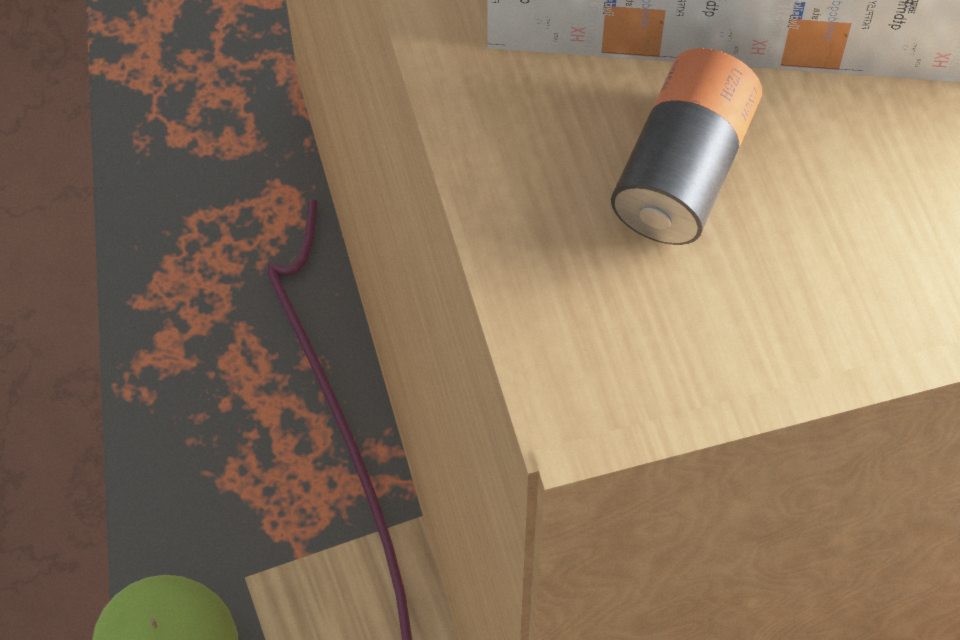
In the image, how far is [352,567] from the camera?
1.12 meters

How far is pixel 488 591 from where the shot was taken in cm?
85.7

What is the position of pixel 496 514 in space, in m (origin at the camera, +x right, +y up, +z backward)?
(0.006, -0.075, -0.750)

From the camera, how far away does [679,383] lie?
2.115 ft

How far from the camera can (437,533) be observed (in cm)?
105.9

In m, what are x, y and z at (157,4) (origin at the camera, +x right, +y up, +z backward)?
(-0.217, 0.212, -1.308)

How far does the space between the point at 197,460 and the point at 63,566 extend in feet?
2.95

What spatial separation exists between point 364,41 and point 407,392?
270 mm

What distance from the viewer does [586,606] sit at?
2.429 feet

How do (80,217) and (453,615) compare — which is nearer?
(453,615)

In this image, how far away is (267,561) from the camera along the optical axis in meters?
1.12

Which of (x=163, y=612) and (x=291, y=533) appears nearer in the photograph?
(x=163, y=612)

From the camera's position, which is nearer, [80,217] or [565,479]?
[565,479]

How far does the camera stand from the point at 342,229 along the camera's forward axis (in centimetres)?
121.1

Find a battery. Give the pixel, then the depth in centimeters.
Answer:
[687,146], 64.9 centimeters

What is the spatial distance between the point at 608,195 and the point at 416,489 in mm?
482

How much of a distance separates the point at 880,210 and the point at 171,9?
0.74 metres

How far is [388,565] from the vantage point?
1.11 metres
